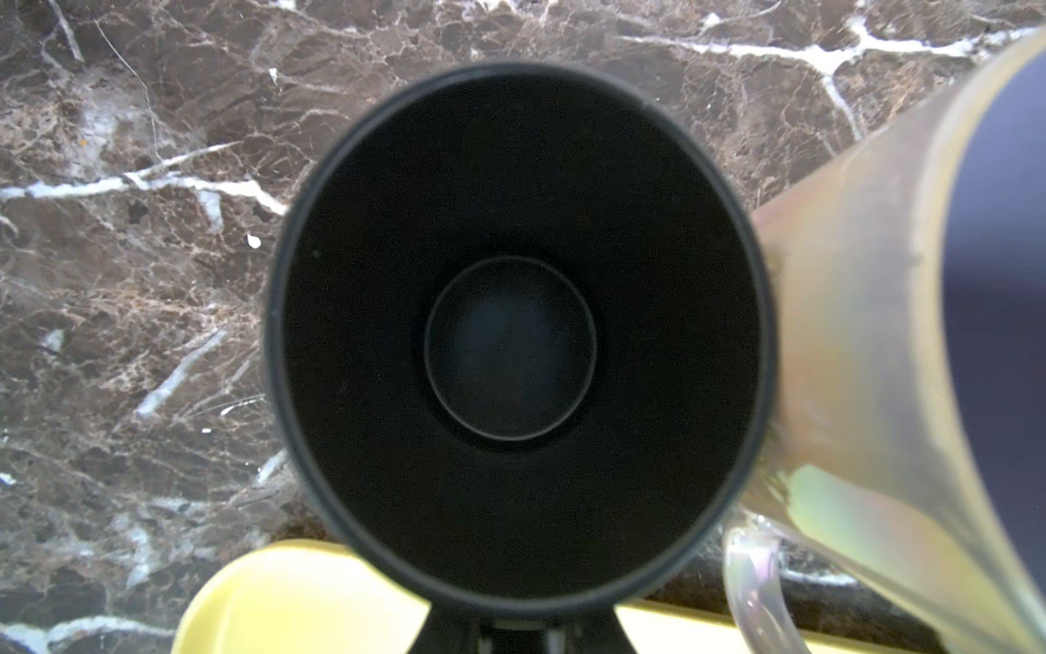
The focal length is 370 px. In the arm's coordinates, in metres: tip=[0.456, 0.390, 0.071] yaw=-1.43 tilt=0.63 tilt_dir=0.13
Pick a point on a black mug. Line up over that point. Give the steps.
Black mug: pixel (521, 316)
Going straight down, the gripper lands at: (518, 532)
Offset right in the picture: about 0.002 m
Offset up in the picture: about 0.058 m
Picture right, in the arm's axes = (cos(yaw), sin(yaw)) = (cos(-1.43), sin(-1.43)) = (0.140, -0.990)
Picture up, in the arm's axes = (-sin(yaw), cos(yaw)) = (0.990, 0.140)
Move = offset right * picture right + offset up * picture up = 0.002 * (0.140, -0.990) + 0.058 * (0.990, 0.140) = (0.058, 0.006) m
Target = tip + move = (0.456, 0.390) + (0.058, 0.006) = (0.514, 0.396) m
Length of the move = sqrt(0.058^2 + 0.006^2) = 0.058 m
Lined up to begin with (within 0.02 m)? 0.058 >= 0.02, so no
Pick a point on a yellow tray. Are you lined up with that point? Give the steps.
Yellow tray: pixel (296, 598)
Going straight down, the gripper lands at: (518, 532)
Offset right in the picture: about -0.081 m
Offset up in the picture: about -0.037 m
Picture right, in the arm's axes = (cos(yaw), sin(yaw)) = (cos(-1.43), sin(-1.43)) = (0.140, -0.990)
Picture up, in the arm's axes = (-sin(yaw), cos(yaw)) = (0.990, 0.140)
Move = offset right * picture right + offset up * picture up = -0.081 * (0.140, -0.990) + (-0.037) * (0.990, 0.140) = (-0.048, 0.075) m
Target = tip + move = (0.456, 0.390) + (-0.048, 0.075) = (0.408, 0.465) m
Length of the move = sqrt((-0.048)^2 + 0.075^2) = 0.089 m
Lined up (within 0.02 m)? 0.089 >= 0.02, so no
